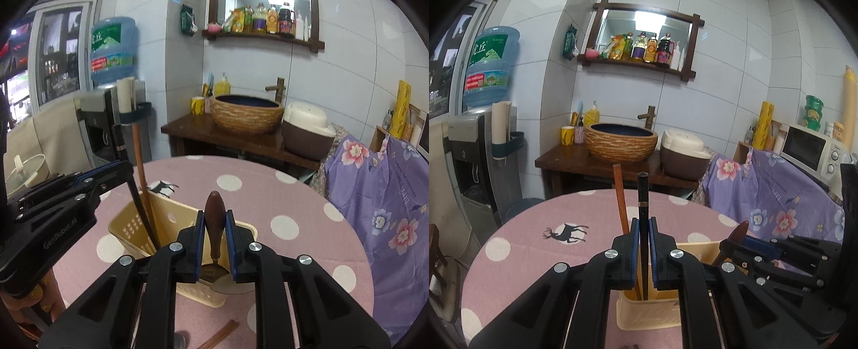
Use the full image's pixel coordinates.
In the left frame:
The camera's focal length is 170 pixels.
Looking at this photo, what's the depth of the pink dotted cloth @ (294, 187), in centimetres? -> ~44.5 centimetres
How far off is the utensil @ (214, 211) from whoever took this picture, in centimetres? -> ~11.2 centimetres
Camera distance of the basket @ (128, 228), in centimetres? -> ~17.0 centimetres
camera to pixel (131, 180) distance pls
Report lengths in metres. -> ~0.133 metres
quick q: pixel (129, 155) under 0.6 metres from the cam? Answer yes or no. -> no
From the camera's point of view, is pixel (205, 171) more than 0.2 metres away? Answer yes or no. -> yes
